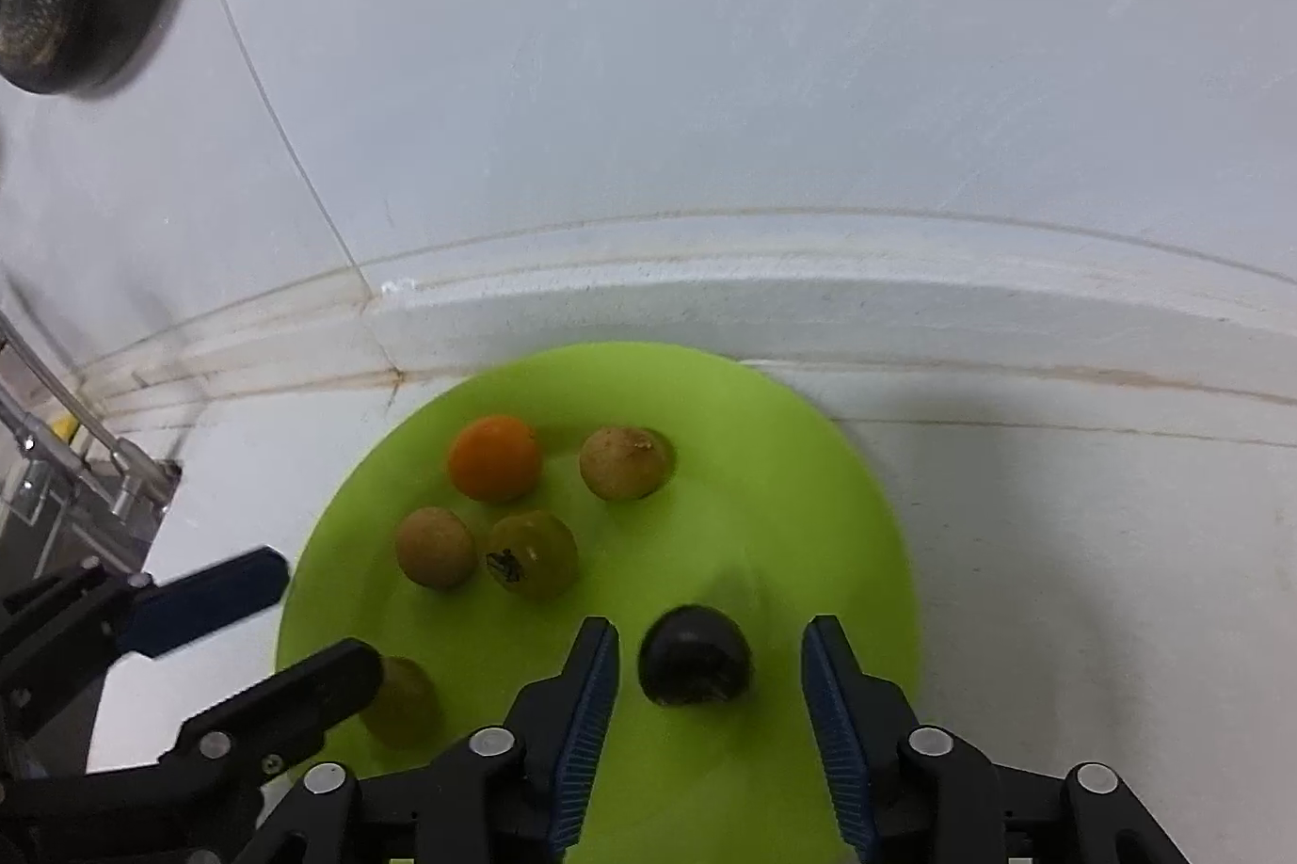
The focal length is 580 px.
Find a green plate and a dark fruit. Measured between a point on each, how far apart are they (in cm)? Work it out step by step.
Green plate: pixel (709, 833), depth: about 13.1 cm
Dark fruit: pixel (693, 659), depth: about 14.2 cm
Difference across the image: about 4.7 cm
Depth difference = 14.2 - 13.1 = 1.1 cm
Total distance = sqrt(difference across the image^2 + depth difference^2) = sqrt(4.7^2 + 1.1^2) = 4.8 cm
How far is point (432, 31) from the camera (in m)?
0.13
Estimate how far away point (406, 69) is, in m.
0.14
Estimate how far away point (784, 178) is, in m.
0.18
